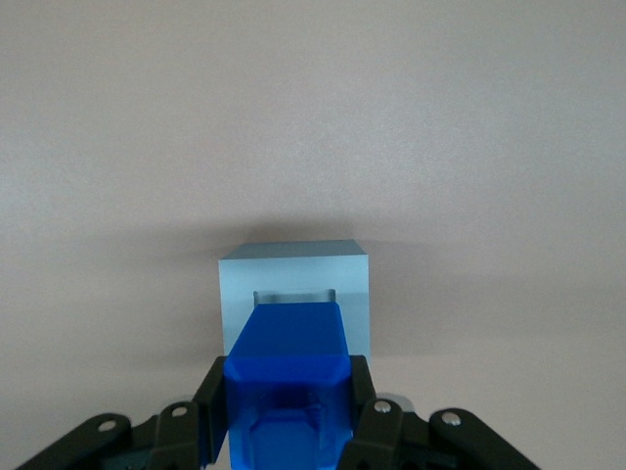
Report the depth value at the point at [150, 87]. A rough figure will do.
Somewhere near 29 cm.

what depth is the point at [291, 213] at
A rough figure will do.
Around 30 cm.

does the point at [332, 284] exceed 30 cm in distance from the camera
no

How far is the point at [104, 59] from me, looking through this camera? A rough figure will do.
29 cm.

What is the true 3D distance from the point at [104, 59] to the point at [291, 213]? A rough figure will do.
Somewhere around 19 cm.

